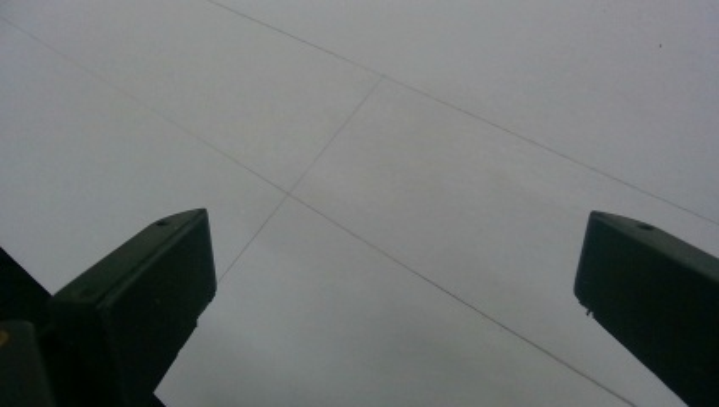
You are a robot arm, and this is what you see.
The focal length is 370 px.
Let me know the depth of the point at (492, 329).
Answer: About 16.0 cm
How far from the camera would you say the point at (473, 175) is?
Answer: About 19.1 cm
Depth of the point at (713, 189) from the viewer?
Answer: About 17.5 cm
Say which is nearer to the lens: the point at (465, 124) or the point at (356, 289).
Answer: The point at (356, 289)
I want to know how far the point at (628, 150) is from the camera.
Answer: About 18.8 cm
